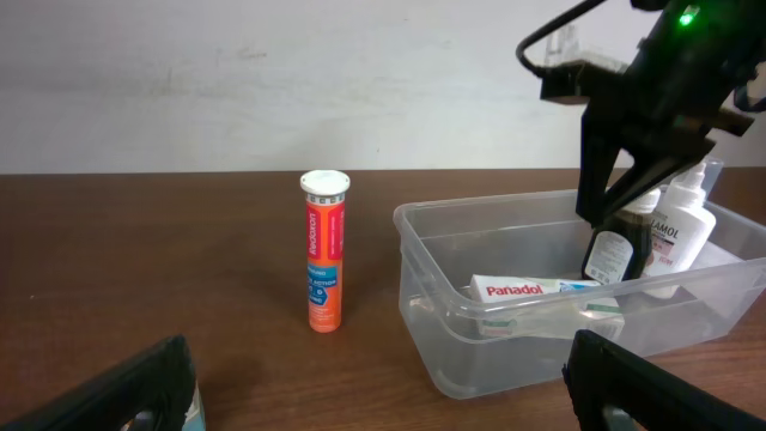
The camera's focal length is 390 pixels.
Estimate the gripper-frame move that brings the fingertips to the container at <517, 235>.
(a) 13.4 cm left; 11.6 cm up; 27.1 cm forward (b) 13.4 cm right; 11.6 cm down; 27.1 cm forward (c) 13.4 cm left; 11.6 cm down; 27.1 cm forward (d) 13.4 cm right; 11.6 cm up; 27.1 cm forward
b
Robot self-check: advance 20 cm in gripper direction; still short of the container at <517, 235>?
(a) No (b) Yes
b
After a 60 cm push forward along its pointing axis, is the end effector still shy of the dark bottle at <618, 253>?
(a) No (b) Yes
a
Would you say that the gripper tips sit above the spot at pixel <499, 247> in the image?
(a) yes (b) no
b
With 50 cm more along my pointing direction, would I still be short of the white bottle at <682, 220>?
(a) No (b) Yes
a
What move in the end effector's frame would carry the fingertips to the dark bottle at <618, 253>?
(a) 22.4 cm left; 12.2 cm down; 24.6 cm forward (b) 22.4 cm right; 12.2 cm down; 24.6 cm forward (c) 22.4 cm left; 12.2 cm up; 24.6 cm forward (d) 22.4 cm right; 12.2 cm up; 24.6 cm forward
b
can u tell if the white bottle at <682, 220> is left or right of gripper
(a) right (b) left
a
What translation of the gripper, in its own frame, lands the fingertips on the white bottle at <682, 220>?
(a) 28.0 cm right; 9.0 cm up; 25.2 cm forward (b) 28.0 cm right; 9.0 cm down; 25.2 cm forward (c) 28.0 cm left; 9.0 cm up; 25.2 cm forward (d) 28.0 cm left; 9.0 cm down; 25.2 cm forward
b
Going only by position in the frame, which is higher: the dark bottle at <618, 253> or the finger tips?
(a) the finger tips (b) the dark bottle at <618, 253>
b
